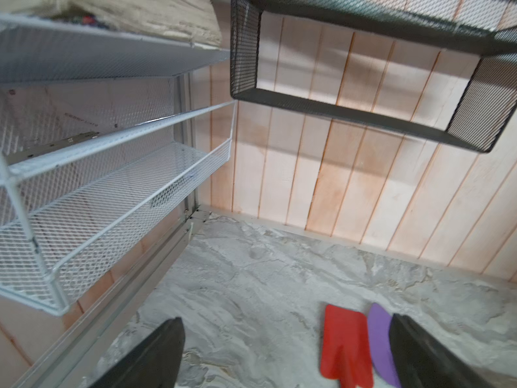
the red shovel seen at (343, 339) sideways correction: 7.9 centimeters right
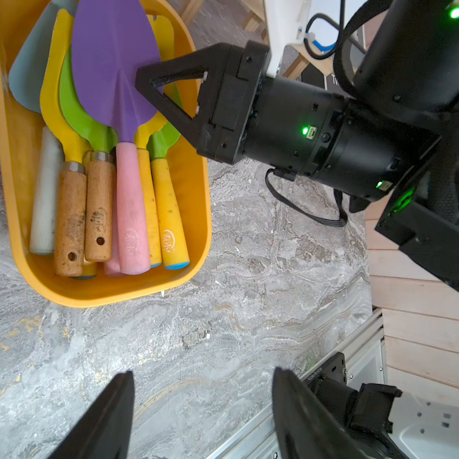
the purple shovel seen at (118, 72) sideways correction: 6.7 centimeters left
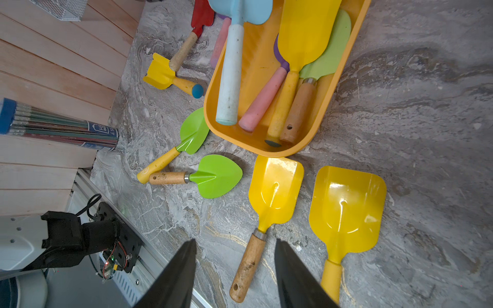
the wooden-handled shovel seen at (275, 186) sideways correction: 5.4 centimeters right
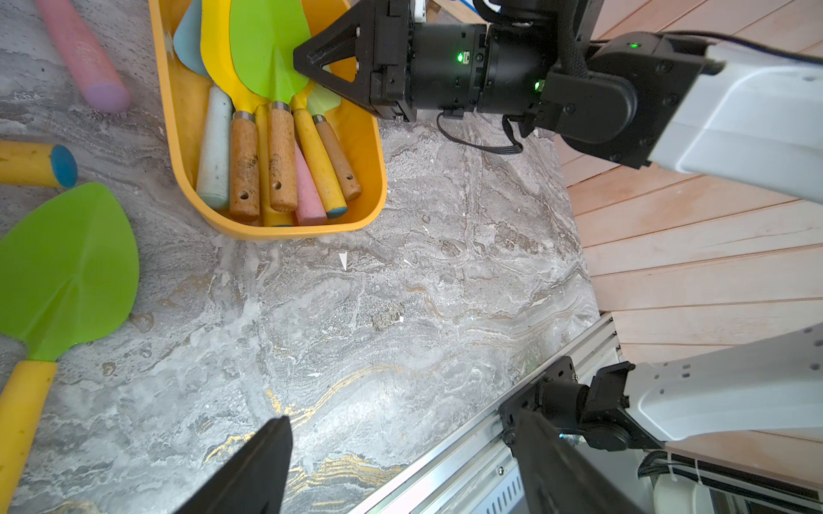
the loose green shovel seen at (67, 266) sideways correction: 22.6 centimeters left
